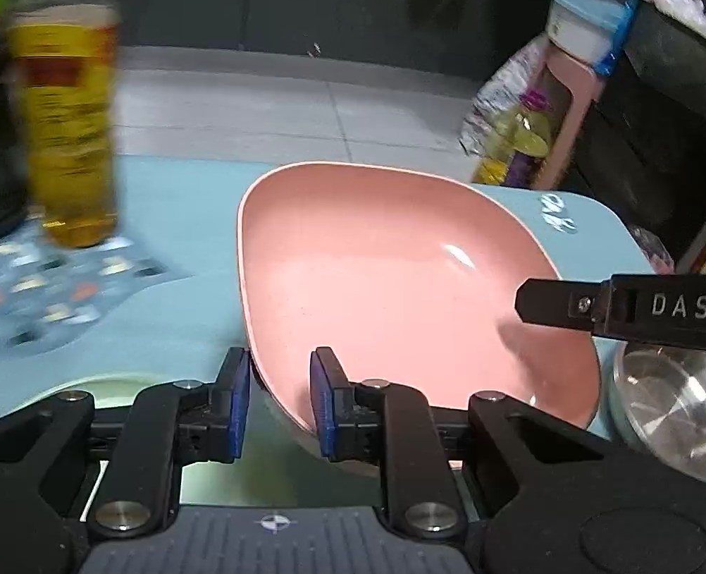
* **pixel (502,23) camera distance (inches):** 62.2
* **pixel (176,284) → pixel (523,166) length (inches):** 43.9
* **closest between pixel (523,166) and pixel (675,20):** pixel (675,20)
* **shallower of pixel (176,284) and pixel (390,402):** pixel (390,402)
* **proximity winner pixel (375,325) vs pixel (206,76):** pixel (375,325)
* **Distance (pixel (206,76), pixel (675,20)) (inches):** 54.3
